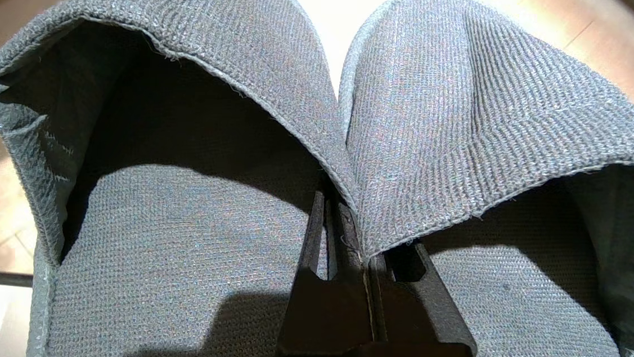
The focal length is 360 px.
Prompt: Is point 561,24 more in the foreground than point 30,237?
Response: No.

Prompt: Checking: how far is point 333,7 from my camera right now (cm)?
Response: 74.7 centimeters.

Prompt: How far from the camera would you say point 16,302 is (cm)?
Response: 35.6 centimeters.

